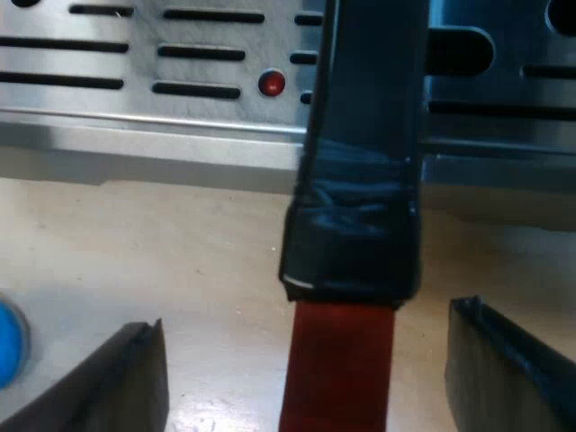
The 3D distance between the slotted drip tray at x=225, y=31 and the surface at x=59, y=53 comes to 7.1cm.
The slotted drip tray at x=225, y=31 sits 22.6cm from the camera.
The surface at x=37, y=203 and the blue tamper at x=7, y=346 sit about 7.3cm from each other.
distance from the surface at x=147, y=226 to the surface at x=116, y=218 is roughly 1.7cm
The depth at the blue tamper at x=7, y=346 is 26.7cm.
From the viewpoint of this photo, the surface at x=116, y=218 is 28.2cm away.
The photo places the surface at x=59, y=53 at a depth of 23.3cm.
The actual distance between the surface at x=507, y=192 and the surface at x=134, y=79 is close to 15.7cm.
